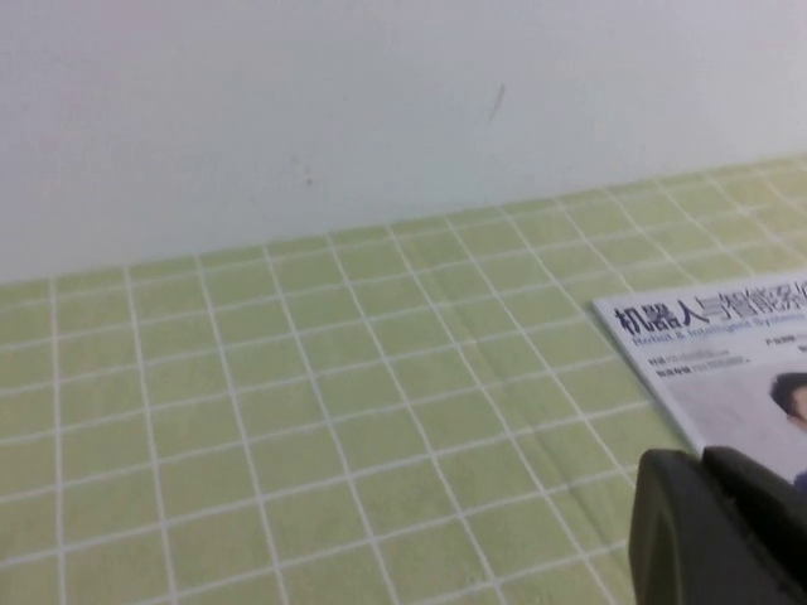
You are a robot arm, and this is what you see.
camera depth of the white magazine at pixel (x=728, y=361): 501 millimeters
